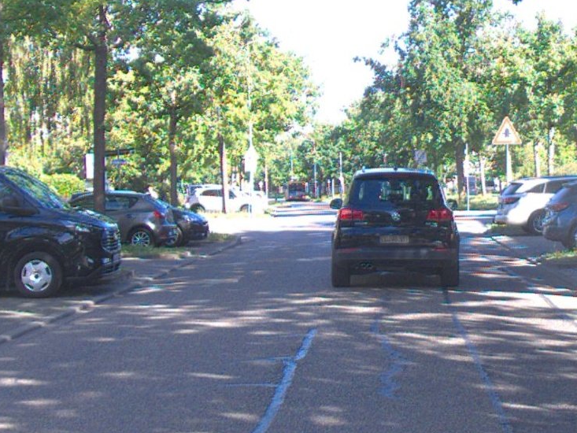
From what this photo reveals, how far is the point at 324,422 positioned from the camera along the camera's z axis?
8260 mm

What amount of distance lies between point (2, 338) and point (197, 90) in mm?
24867

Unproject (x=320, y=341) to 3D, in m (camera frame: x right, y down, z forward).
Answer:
(0.32, 1.13, 12.23)

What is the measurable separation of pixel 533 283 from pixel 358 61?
4985 cm

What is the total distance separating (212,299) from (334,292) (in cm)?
170

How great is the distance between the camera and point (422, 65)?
62.5 meters

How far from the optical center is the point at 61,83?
4084 cm

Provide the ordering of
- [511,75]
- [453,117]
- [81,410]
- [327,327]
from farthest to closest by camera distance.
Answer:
[453,117] > [511,75] > [327,327] > [81,410]

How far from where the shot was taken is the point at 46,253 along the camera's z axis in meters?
19.5

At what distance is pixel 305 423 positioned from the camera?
823cm

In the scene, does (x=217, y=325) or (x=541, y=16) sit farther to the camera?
(x=541, y=16)

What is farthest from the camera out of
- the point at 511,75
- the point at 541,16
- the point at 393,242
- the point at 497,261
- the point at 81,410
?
the point at 541,16

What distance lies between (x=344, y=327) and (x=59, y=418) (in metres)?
4.70

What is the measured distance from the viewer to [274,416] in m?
8.50

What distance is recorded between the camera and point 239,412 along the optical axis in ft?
28.4

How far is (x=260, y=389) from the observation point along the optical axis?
9.62 meters

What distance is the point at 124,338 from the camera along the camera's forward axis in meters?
13.7

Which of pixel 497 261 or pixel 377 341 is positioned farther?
pixel 497 261

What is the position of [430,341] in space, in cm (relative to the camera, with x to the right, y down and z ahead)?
(135, 114, 1213)

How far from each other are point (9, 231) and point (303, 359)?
950 cm

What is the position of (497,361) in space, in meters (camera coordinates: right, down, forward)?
(1.75, 1.17, 10.60)

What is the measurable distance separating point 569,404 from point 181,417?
2639 mm

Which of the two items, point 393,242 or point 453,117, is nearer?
point 393,242
